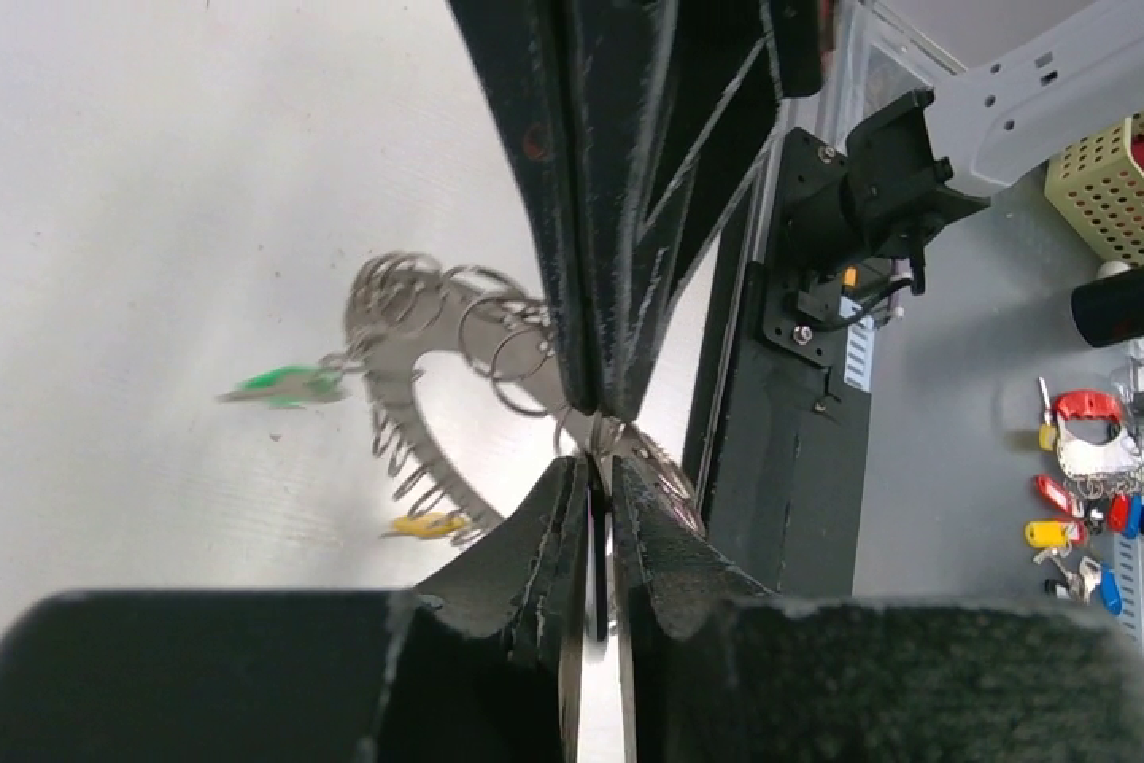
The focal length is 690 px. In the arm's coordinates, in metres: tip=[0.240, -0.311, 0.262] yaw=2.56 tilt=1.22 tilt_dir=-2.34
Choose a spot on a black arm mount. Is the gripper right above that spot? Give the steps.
Black arm mount: at (792, 302)
Where the gripper would land: (389, 542)
Error right in the picture ≈ 0.273 m
Error up in the picture ≈ 0.185 m
Picture right, in the arm's axes = (cos(yaw), sin(yaw)) = (cos(2.56), sin(2.56)) = (-0.836, 0.549)
Picture up, in the arm's axes = (-sin(yaw), cos(yaw)) = (-0.549, -0.836)
Move = error right × picture right + error up × picture up = 0.273 × (-0.836, 0.549) + 0.185 × (-0.549, -0.836) = (-0.330, -0.005) m
Target = tip + move = (0.240, -0.311) + (-0.330, -0.005) = (-0.090, -0.316) m
Distance to move = √((-0.330)² + (-0.005)²) = 0.330 m
Lined up (within 0.02 m)? 0.330 ≥ 0.02, so no
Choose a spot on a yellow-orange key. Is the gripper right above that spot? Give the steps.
Yellow-orange key: at (429, 525)
Where the gripper would land: (389, 542)
Error right in the picture ≈ 0.019 m
Error up in the picture ≈ 0.010 m
Picture right, in the arm's axes = (cos(yaw), sin(yaw)) = (cos(2.56), sin(2.56)) = (-0.836, 0.549)
Picture up, in the arm's axes = (-sin(yaw), cos(yaw)) = (-0.549, -0.836)
Move = error right × picture right + error up × picture up = 0.019 × (-0.836, 0.549) + 0.010 × (-0.549, -0.836) = (-0.021, 0.002) m
Target = tip + move = (0.240, -0.311) + (-0.021, 0.002) = (0.219, -0.309) m
Distance to move = √((-0.021)² + 0.002²) = 0.021 m
Lined up (within 0.02 m)? 0.021 ≥ 0.02, so no
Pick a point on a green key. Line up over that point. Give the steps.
Green key: at (289, 385)
Where the gripper would land: (389, 542)
Error right in the picture ≈ -0.057 m
Error up in the picture ≈ 0.075 m
Picture right, in the arm's axes = (cos(yaw), sin(yaw)) = (cos(2.56), sin(2.56)) = (-0.836, 0.549)
Picture up, in the arm's axes = (-sin(yaw), cos(yaw)) = (-0.549, -0.836)
Move = error right × picture right + error up × picture up = -0.057 × (-0.836, 0.549) + 0.075 × (-0.549, -0.836) = (0.006, -0.094) m
Target = tip + move = (0.240, -0.311) + (0.006, -0.094) = (0.246, -0.405) m
Distance to move = √(0.006² + (-0.094)²) = 0.094 m
Lined up before the move (within 0.02 m)? 0.094 ≥ 0.02, so no
